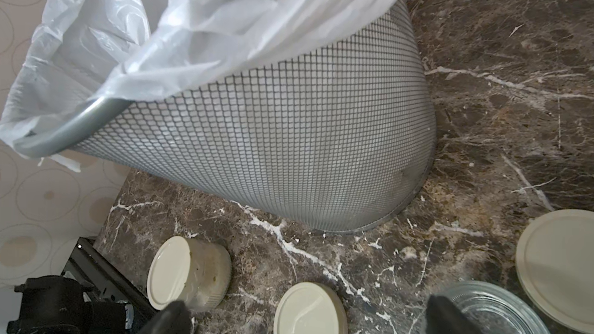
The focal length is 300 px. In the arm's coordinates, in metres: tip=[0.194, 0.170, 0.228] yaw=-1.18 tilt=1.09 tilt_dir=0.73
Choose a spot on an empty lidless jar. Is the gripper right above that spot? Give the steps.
Empty lidless jar: pixel (501, 331)
Spot straight below the gripper: (448, 327)
Gap right in the picture ~ 0.040 m
Gap up in the picture ~ -0.003 m
Picture right, in the arm's axes = (cos(yaw), sin(yaw)) = (cos(-1.18), sin(-1.18)) = (0.381, -0.925)
Picture up, in the arm's axes = (-sin(yaw), cos(yaw)) = (0.925, 0.381)
Move = gap right * picture right + gap up * picture up = 0.040 * (0.381, -0.925) + (-0.003) * (0.925, 0.381) = (0.012, -0.038) m
Goal = tip + move = (0.194, 0.170) + (0.012, -0.038) = (0.206, 0.132) m
Length of the move = sqrt(0.012**2 + (-0.038)**2) = 0.040 m
Lined up (within 0.02 m)? 0.040 >= 0.02, so no
